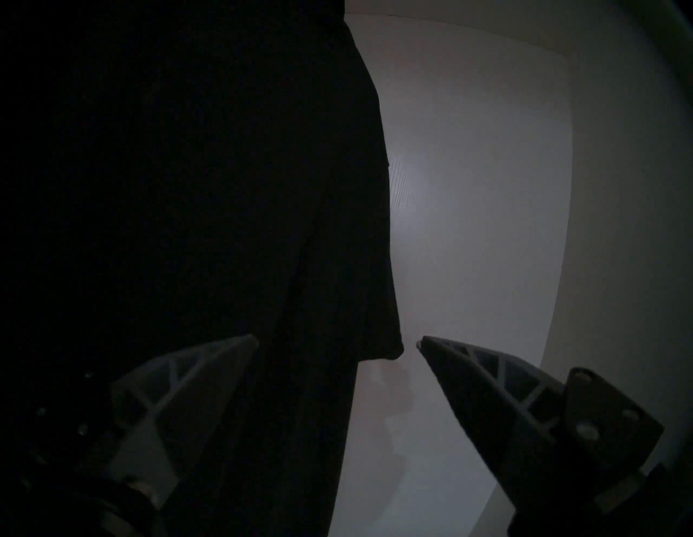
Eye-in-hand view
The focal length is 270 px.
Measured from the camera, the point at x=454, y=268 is 30.5 cm away.
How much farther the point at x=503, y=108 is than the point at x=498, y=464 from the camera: 22.3 cm.
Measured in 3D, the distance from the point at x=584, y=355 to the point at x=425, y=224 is 22.7 cm.
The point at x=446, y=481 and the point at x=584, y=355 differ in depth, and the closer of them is the point at x=584, y=355.
